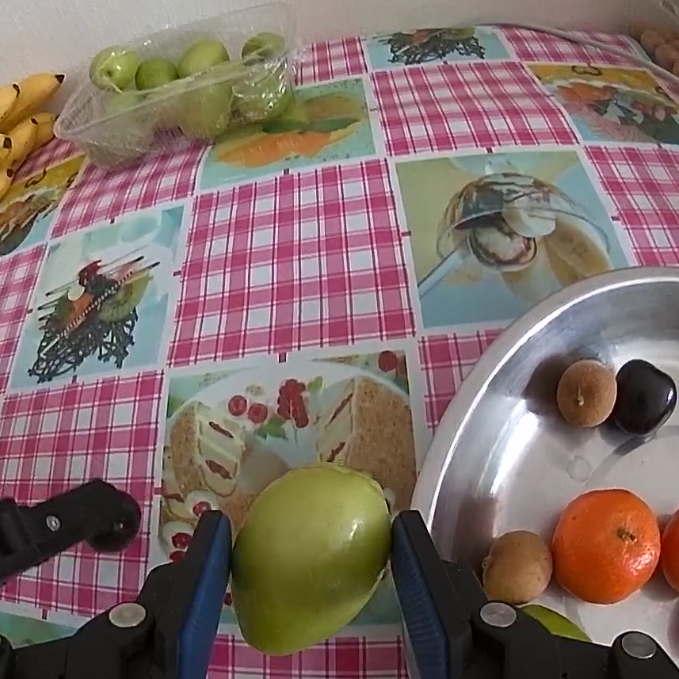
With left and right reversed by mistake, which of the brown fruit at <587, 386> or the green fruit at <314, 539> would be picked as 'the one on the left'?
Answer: the brown fruit
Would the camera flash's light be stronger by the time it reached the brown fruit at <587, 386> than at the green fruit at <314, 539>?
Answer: no
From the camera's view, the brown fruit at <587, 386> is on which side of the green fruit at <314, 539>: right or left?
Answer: right
